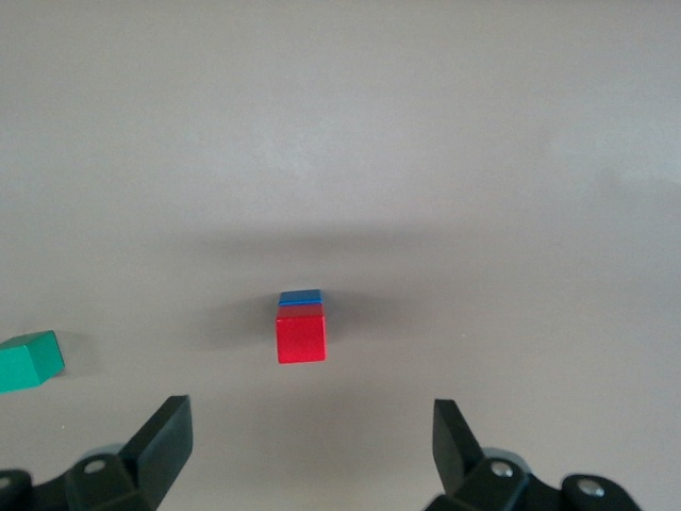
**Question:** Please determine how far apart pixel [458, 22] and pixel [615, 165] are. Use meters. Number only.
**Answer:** 0.267

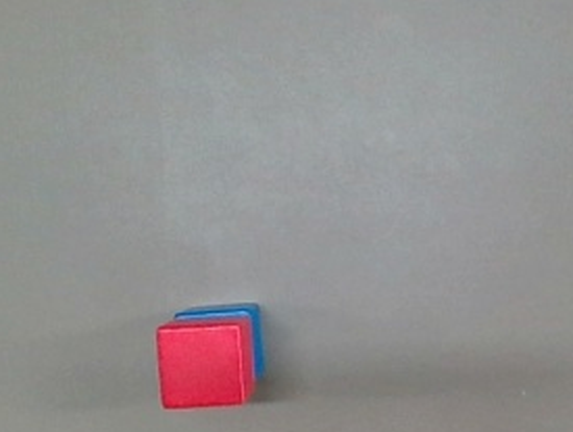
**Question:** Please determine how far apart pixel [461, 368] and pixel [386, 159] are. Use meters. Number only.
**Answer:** 0.153

